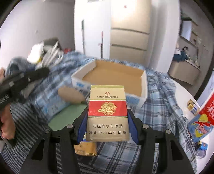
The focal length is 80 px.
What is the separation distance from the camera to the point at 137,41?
908mm

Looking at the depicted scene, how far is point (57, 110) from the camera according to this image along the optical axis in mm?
175

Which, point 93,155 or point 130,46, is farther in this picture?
point 130,46

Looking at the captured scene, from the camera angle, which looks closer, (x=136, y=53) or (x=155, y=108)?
(x=155, y=108)

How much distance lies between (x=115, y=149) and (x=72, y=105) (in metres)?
0.15

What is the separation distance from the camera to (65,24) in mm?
2119

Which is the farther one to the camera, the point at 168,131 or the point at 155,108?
the point at 155,108

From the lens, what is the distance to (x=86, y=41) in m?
1.53

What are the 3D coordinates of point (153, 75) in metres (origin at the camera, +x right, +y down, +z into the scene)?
(0.216, -0.065, 0.332)

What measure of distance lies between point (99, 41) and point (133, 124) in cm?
173.4

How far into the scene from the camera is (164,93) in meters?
0.23

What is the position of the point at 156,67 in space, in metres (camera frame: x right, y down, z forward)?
(0.814, -0.356, 1.139)

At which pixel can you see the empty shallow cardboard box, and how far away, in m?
(145,81), 0.261 m

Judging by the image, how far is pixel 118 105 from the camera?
4.29 inches

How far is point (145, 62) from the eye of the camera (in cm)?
154.4

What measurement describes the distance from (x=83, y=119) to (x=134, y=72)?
320 millimetres

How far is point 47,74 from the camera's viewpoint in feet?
0.35

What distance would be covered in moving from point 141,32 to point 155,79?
89.1cm
